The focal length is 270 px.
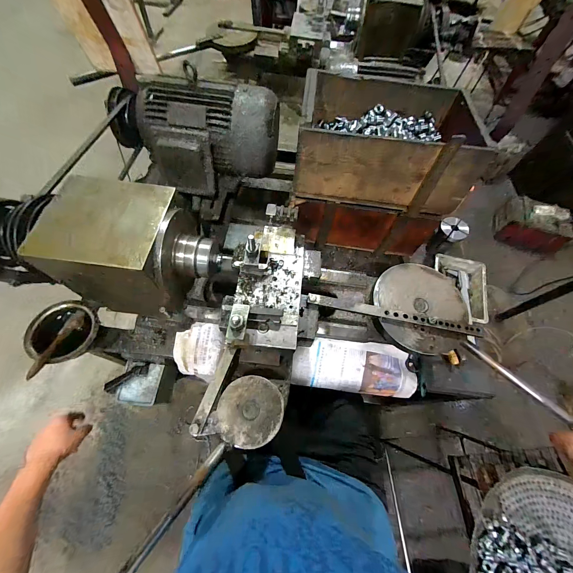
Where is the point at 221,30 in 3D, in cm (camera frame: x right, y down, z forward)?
(-24.1, -94.1, 97.6)

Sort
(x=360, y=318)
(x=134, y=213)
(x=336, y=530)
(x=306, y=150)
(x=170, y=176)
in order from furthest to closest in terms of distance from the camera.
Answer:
(x=170, y=176), (x=360, y=318), (x=306, y=150), (x=134, y=213), (x=336, y=530)

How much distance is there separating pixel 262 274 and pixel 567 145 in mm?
2304

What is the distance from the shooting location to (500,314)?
1.410 meters

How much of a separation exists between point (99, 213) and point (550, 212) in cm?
228.2

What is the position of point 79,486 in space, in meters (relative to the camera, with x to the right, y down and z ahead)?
(-0.829, 0.801, 1.060)

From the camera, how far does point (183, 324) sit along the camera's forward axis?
1.710ft

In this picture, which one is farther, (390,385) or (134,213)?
(390,385)

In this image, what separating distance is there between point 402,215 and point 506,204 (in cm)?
166.7

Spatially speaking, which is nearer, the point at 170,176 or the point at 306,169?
the point at 306,169

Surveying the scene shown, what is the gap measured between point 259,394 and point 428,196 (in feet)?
1.649

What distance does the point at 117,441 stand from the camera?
3.742ft

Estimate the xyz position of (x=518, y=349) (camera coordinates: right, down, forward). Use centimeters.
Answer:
(127.7, 34.6, 146.0)

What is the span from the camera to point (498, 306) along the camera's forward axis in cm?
147.6

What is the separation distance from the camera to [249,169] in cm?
63.6

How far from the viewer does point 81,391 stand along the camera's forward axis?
4.071 feet

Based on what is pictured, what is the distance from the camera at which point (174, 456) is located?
1101mm

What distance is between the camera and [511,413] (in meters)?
1.192

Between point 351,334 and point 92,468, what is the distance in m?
1.280

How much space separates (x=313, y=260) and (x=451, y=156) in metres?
0.309

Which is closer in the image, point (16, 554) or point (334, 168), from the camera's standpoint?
point (16, 554)

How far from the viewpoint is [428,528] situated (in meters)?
1.046

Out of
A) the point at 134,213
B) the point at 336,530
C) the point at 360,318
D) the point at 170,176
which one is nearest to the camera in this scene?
the point at 336,530
